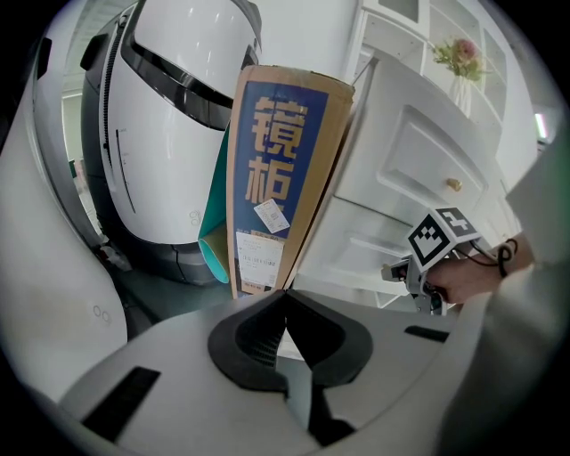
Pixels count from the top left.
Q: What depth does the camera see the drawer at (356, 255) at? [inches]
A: ~10.6 in
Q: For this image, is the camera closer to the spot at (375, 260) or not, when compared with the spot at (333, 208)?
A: nope
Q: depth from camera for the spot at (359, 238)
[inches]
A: ~9.7 in
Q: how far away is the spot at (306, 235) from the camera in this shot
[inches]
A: ~9.8 in
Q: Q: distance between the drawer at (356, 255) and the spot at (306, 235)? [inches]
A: ~4.9 in
